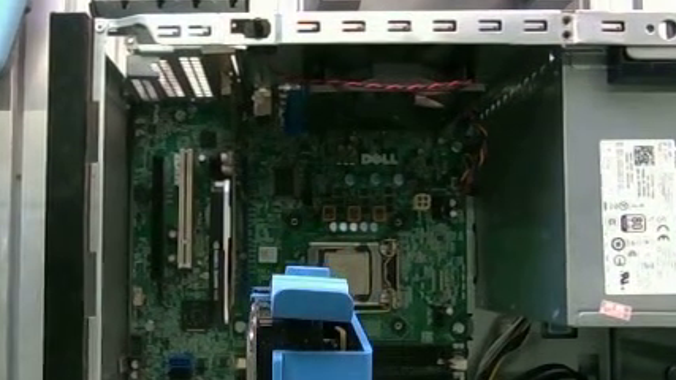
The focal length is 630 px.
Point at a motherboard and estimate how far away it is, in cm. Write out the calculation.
Position in the image: (262, 189)
Endpoints: (132, 262), (468, 265)
Size in the image = √((468 - 132)² + (265 - 262)²) = 336 px
True size ≈ 24.3 cm
Depth = focal length × true size / size in the image = 630 × 24.3 / 336 = 45.6 cm
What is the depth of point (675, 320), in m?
0.307
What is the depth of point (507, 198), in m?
0.394
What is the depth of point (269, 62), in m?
0.333
